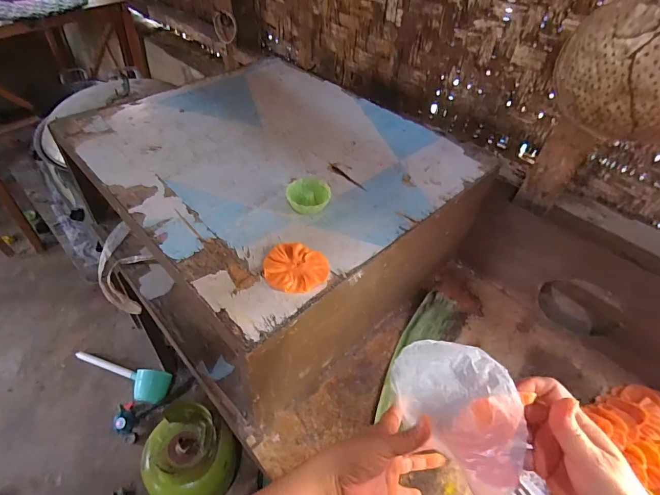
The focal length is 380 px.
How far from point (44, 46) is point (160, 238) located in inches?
89.89

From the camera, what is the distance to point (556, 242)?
669 millimetres

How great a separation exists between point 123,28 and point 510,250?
154.6 centimetres

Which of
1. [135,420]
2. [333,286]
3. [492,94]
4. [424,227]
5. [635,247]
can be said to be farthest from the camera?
[135,420]

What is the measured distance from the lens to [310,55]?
108.3cm

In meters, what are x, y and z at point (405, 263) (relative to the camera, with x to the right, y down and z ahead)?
(0.113, 0.025, 0.594)

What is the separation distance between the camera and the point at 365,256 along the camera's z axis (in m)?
0.487

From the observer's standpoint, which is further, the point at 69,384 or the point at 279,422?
the point at 69,384

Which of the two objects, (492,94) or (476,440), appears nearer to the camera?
(476,440)

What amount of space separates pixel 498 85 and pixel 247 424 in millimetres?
779

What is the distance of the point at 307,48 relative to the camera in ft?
3.542

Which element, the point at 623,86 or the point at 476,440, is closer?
the point at 476,440

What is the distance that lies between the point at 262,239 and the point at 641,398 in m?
0.621

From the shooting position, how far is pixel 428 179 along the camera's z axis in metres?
0.606

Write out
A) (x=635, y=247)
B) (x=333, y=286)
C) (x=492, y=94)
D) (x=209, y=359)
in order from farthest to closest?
1. (x=492, y=94)
2. (x=635, y=247)
3. (x=209, y=359)
4. (x=333, y=286)

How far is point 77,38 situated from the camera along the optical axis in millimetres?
2095

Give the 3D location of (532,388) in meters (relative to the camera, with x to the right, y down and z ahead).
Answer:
(0.179, 0.126, 0.357)

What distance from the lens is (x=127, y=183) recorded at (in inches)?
20.91

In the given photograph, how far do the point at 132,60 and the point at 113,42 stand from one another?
13.7 cm

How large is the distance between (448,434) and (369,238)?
0.244 meters

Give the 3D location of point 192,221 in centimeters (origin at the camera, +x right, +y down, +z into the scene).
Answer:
(-19.0, -3.6, 50.0)

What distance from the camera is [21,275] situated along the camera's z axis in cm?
155.4

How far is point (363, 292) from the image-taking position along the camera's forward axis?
1.715 feet
